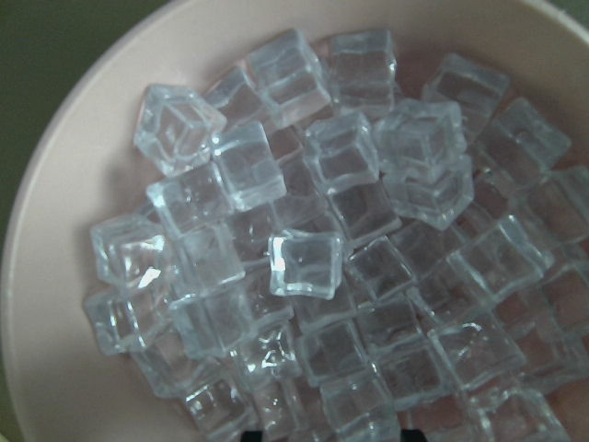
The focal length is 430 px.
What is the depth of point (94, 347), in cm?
15.0
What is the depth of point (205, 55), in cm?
14.3
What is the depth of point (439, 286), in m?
0.157
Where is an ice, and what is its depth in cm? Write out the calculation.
Position in the image: (179, 123)
Opposite edges: (157, 166), (194, 91)
Size in the image = sqrt((194 - 157)**2 + (166 - 91)**2) = 84 px
Physical size ~ 2.9 cm
Depth = focal length * physical size / size in the image = 430 * 2.9 / 84 = 14.8 cm
